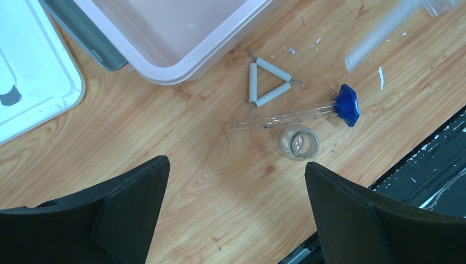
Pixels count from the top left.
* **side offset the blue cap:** 139 millimetres to the right
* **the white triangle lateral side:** Right
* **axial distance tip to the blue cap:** 144 millimetres
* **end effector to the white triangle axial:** 196 millimetres
